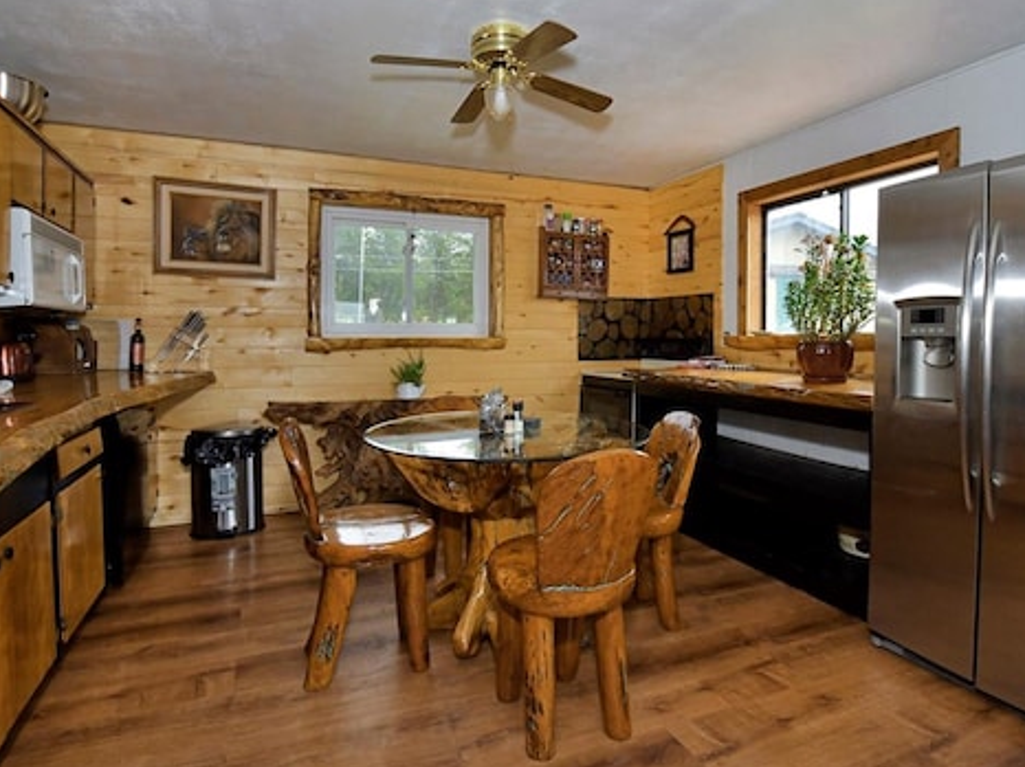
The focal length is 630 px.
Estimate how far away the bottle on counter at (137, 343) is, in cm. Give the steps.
Edge pixels: (138, 318), (135, 374)
Real size: about 34.6 cm
Size in the image = sqrt((138 - 135)^2 + (374 - 318)^2) = 56 px
Distance = focal length * real size / size in the image = 630 * 34.6 / 56 = 389.2 cm
